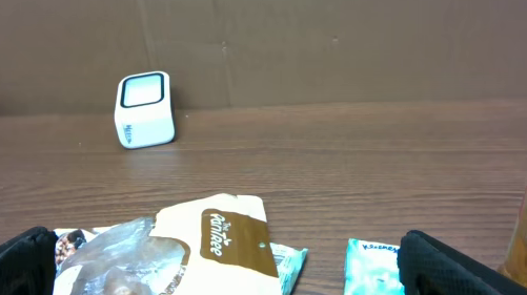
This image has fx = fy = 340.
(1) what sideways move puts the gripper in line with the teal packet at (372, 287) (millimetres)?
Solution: Estimate: 100 millimetres right.
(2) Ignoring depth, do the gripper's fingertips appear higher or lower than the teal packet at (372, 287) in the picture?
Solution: In the picture, the gripper's fingertips appear higher than the teal packet at (372, 287).
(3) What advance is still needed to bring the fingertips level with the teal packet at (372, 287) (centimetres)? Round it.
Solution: The teal packet at (372, 287) is 11 centimetres ahead.
